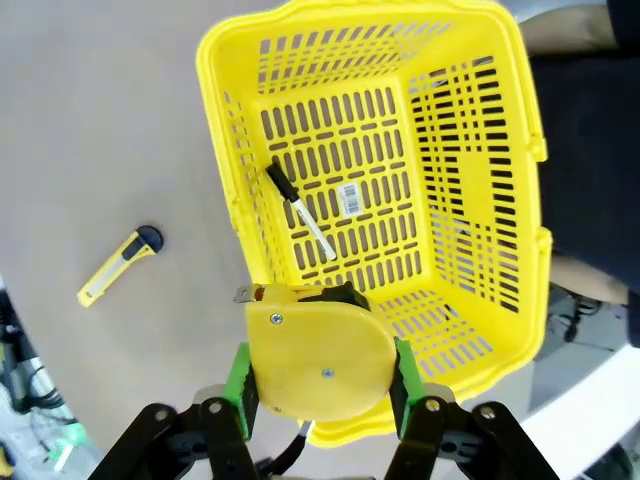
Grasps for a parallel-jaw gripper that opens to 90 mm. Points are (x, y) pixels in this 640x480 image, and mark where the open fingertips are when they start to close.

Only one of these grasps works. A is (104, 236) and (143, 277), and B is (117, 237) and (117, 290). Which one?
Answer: A

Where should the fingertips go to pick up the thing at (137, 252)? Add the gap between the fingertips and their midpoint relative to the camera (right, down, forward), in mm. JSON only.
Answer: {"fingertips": [[103, 252], [128, 279]], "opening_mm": 46, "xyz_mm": [-249, 21, 393]}

